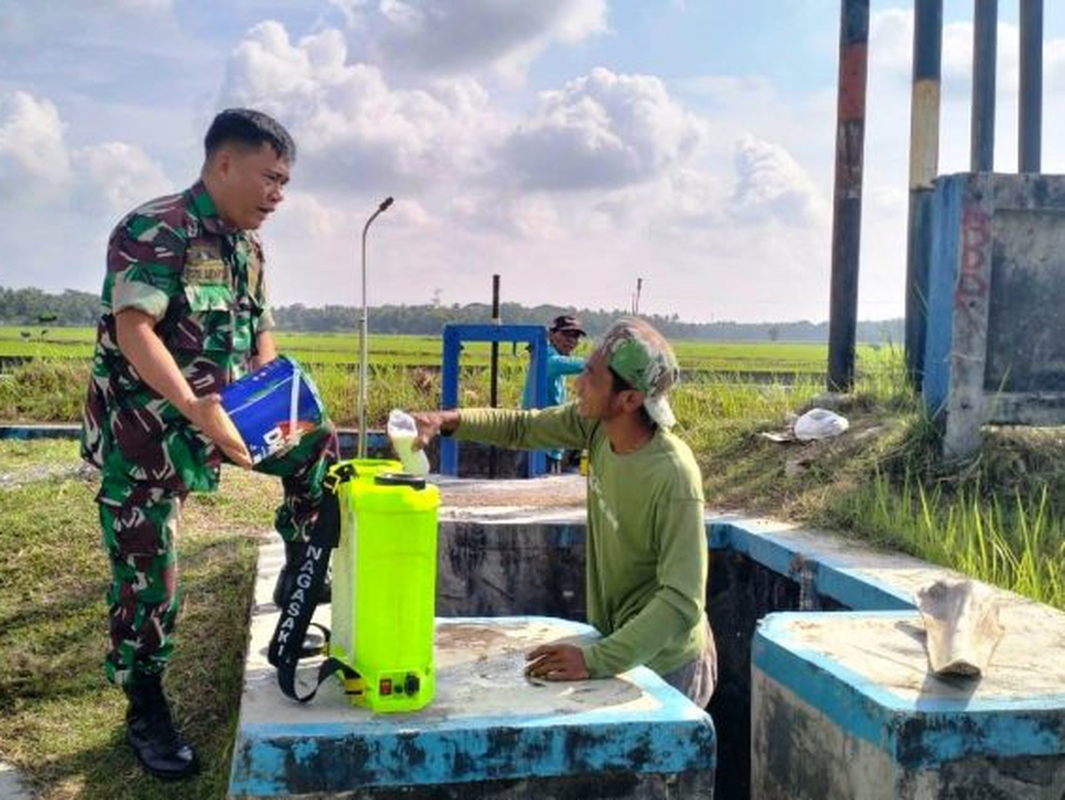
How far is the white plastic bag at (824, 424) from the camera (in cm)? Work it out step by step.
Opposite edges: (792, 425), (849, 422)
Real size ≈ 34.8 cm
Size in the image = √((849 − 792)² + (425 − 422)²) = 57 px
Focal length ≈ 1000 px
Depth = focal length × real size ÷ size in the image = 1000 × 34.8 ÷ 57 = 610.5 cm
